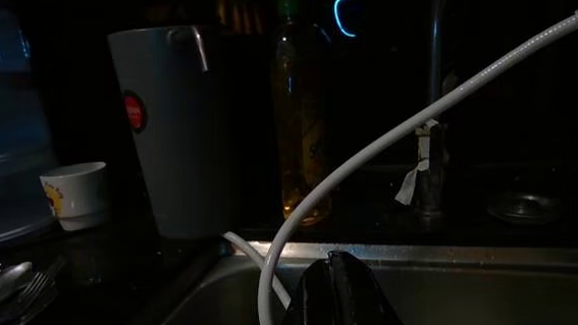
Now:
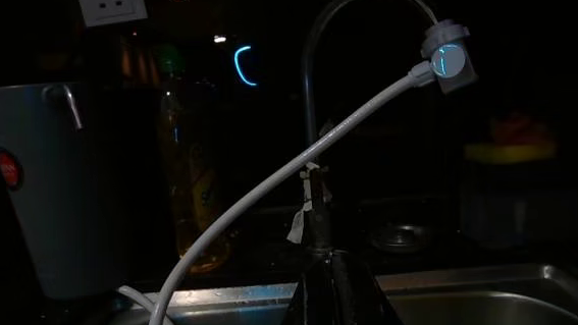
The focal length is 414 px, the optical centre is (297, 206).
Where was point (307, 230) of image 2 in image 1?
[417, 191]
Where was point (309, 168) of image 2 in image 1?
[428, 125]
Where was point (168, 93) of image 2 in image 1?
[284, 38]
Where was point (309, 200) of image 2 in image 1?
[425, 159]
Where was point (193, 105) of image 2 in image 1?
[308, 52]
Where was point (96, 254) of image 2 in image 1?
[206, 199]
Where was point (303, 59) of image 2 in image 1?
[434, 0]
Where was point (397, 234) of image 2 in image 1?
[518, 204]
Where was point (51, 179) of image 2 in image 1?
[170, 123]
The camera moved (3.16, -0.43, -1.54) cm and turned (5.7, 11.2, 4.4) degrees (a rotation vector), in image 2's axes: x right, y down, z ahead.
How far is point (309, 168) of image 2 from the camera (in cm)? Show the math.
Same point in image 1: (428, 125)
Lens distortion: small
With the camera's turn undone = (428, 125) rotated by (-5.7, -11.2, -4.4) degrees = (337, 163)
Disparity in x = 337 - 309 = 28 px
Pixels from centre = 337 - 297 = 40 px
Depth = (focal length * move right - pixels from centre * move ahead) / disparity = (414 * 3.16 - 40 * (-1.54)) / 28 = (1308.24 - (-61.6)) / 28 = 1369.84 / 28 = 48.9 cm
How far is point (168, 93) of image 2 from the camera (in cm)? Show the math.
Same point in image 1: (284, 38)
Lens distortion: small
With the camera's turn undone = (284, 38) rotated by (-5.7, -11.2, -4.4) degrees = (192, 85)
Disparity in x = 192 - 168 = 24 px
Pixels from centre = 192 - 297 = -105 px
Depth = (focal length * move right - pixels from centre * move ahead) / disparity = (414 * 3.16 - (-105) * (-1.54)) / 24 = (1308.24 - 161.7) / 24 = 1146.54 / 24 = 47.8 cm
